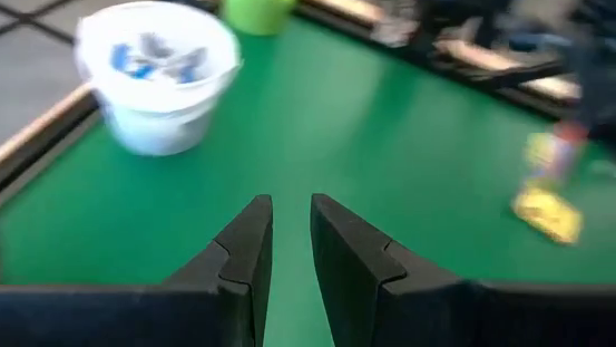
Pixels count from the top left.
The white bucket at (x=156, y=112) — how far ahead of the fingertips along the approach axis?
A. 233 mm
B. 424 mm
A. 233 mm
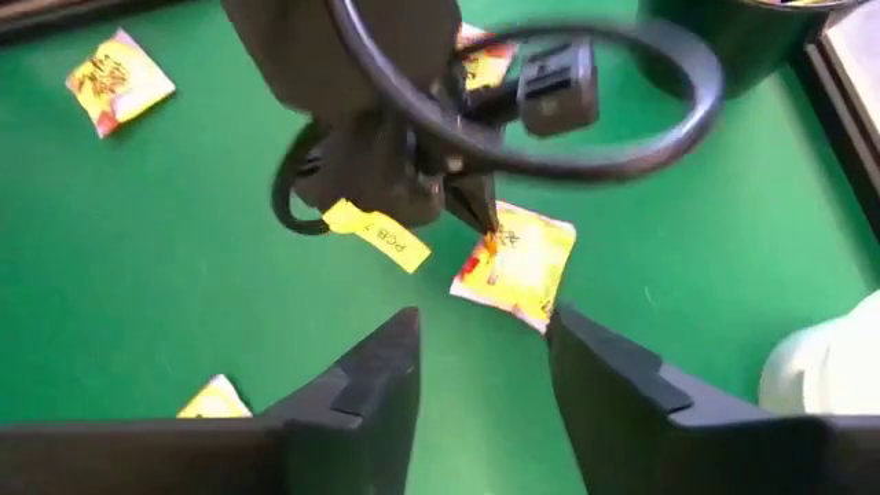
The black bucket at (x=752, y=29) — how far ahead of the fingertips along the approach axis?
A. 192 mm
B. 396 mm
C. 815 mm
A. 192 mm
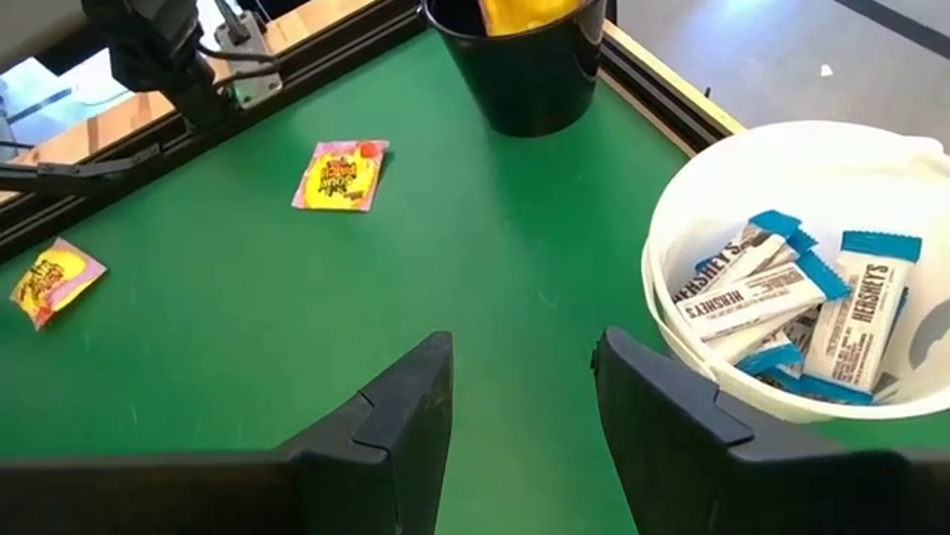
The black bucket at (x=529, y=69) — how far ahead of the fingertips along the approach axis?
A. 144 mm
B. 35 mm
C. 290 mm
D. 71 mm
C. 290 mm
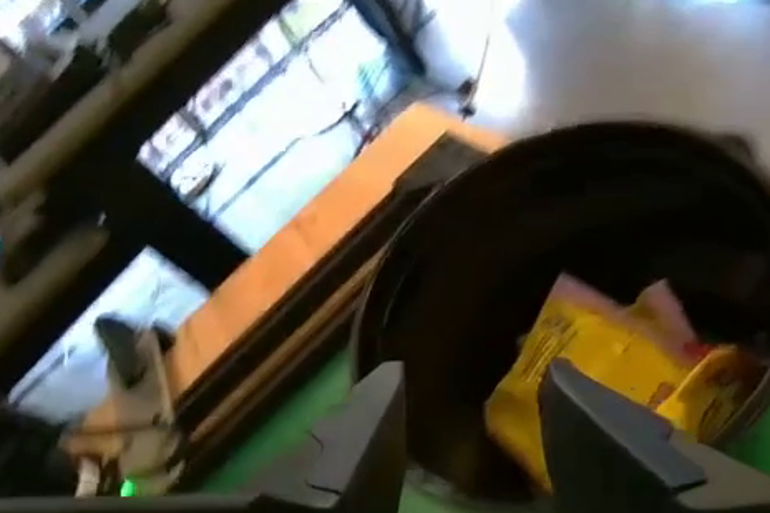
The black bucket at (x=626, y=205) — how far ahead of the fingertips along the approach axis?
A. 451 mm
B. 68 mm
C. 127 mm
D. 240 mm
C. 127 mm
